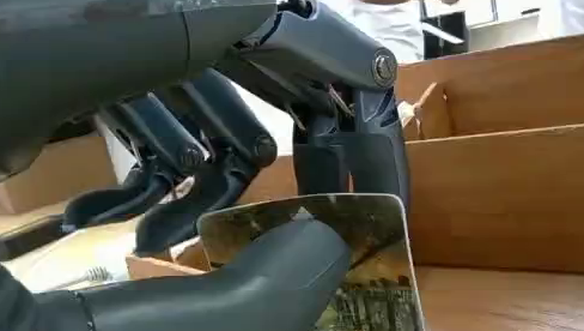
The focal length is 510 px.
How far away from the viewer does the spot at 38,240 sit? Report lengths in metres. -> 0.597m
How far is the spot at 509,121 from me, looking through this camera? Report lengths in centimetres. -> 20.8cm
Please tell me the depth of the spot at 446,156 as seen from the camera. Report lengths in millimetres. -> 186mm
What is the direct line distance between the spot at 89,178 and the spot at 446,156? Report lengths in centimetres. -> 77.1cm
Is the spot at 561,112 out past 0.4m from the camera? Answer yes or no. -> no
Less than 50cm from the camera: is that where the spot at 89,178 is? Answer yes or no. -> no
